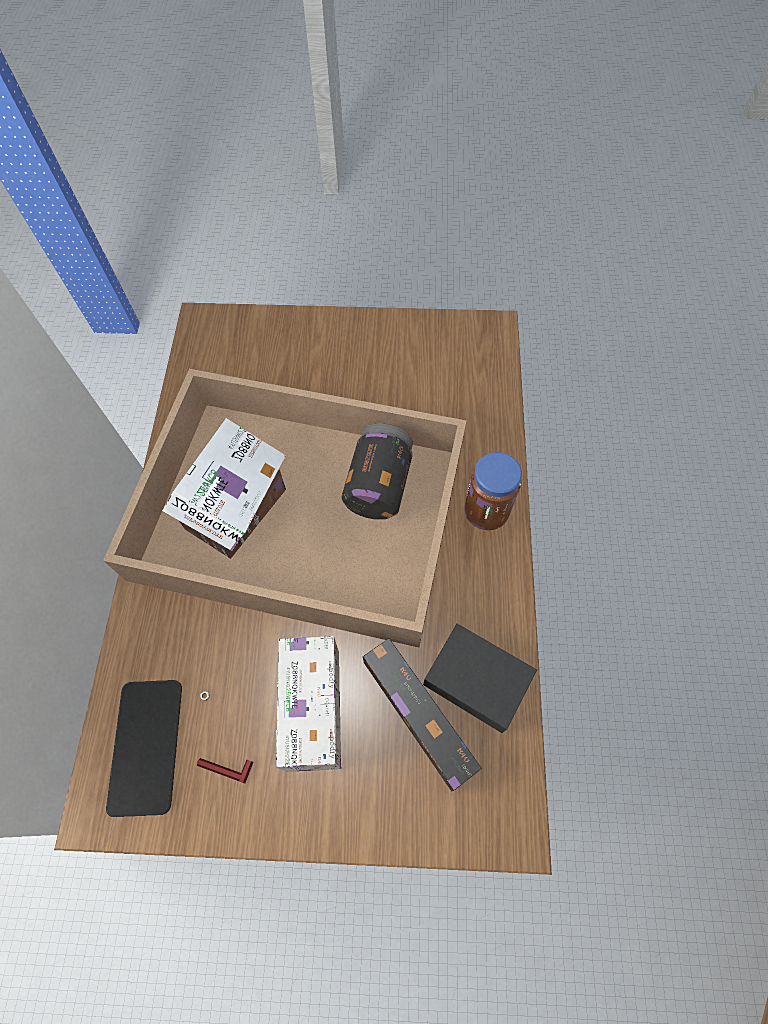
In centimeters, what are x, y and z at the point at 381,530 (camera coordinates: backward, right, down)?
(-88.0, -0.3, 2.5)

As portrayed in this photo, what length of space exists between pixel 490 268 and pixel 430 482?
1.488 m

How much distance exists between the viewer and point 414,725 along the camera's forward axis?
2.412 ft

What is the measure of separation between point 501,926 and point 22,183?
202.5 centimetres

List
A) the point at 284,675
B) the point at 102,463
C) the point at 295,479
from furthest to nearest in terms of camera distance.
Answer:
1. the point at 102,463
2. the point at 295,479
3. the point at 284,675

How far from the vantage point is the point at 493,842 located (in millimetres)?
717

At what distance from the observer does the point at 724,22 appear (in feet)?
9.003

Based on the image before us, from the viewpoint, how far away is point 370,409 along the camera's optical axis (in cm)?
88.1

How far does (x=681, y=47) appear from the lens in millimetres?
2670

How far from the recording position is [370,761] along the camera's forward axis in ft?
2.478

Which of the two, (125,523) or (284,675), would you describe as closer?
(284,675)

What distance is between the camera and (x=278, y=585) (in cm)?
84.7

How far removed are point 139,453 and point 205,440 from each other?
101.2 cm

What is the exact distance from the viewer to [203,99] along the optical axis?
100.61 inches

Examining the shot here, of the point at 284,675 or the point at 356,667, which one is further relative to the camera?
the point at 356,667

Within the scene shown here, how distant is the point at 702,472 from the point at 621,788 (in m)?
0.893

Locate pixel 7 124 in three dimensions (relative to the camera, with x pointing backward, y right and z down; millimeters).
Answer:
(-1423, -836, -861)
